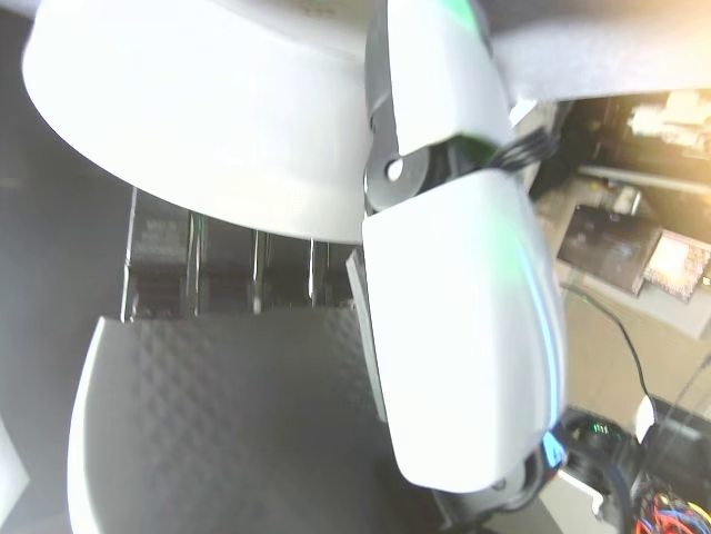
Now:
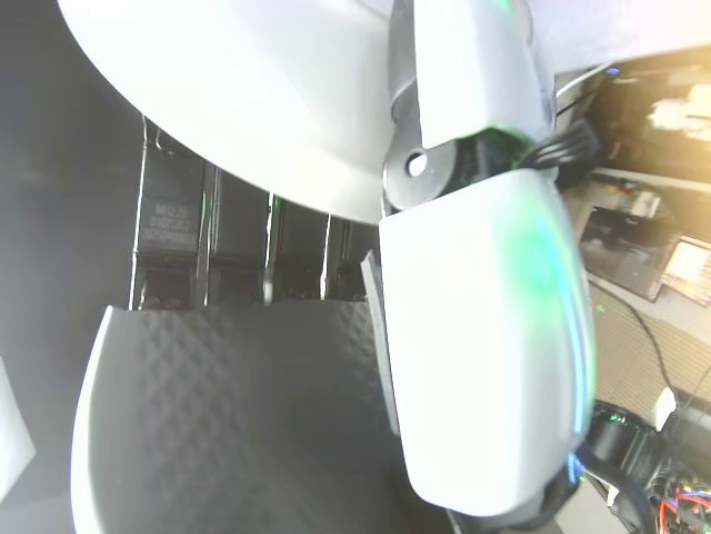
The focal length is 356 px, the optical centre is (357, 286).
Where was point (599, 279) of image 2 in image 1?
[583, 275]
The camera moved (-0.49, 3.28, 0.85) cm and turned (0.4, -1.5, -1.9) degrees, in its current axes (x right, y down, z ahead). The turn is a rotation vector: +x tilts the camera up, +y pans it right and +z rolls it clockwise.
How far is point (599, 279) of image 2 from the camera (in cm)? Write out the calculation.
In image 1: (583, 275)
Lens distortion: too large to triangulate
Depth ≈ 183.8 cm
